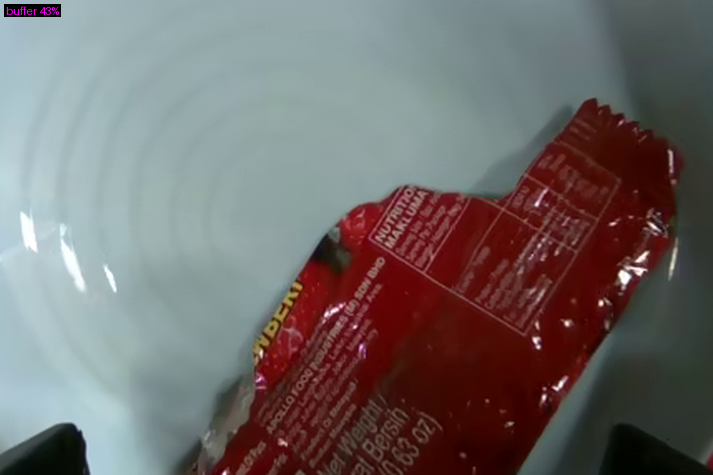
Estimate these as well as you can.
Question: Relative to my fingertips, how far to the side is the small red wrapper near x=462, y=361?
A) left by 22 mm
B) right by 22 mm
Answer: B) right by 22 mm

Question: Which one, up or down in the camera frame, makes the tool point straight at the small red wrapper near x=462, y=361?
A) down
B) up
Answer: B) up

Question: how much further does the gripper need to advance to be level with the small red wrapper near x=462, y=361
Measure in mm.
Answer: 10 mm

